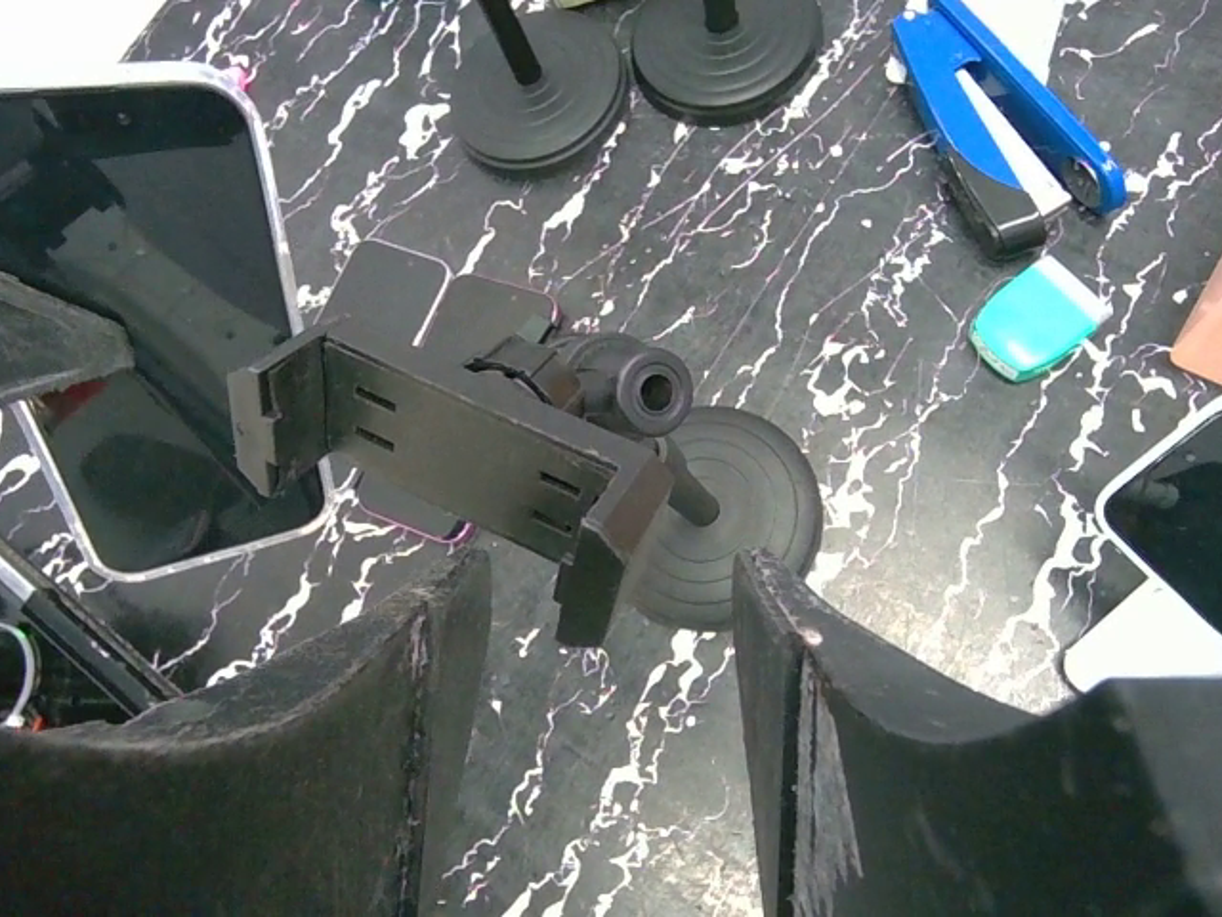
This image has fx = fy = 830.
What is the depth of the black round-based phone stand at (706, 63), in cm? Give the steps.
Actual span ≈ 10.4 cm
Edge pixels: (632, 63), (814, 63)
Span in pixels = 814 − 632 = 182 px
Depth = focal length × actual span ÷ span in pixels = 830 × 10.4 ÷ 182 = 47.4 cm
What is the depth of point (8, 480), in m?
0.52
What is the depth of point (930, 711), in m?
0.07
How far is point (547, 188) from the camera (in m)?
0.49
